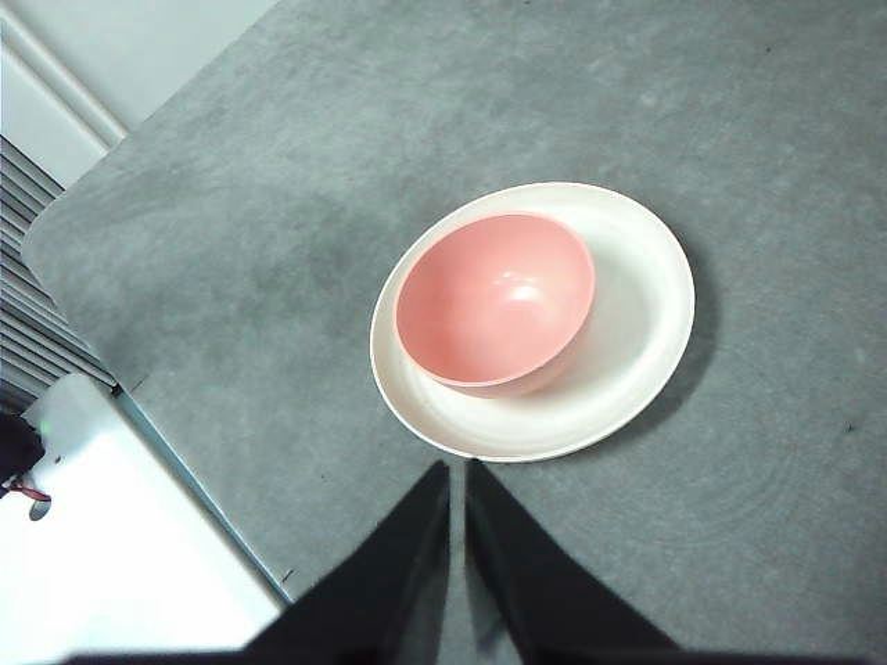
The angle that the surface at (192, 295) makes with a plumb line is 90°.
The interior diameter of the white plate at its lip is 193 mm.
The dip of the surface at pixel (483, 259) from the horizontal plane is 62°.
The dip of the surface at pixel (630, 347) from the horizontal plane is 3°.
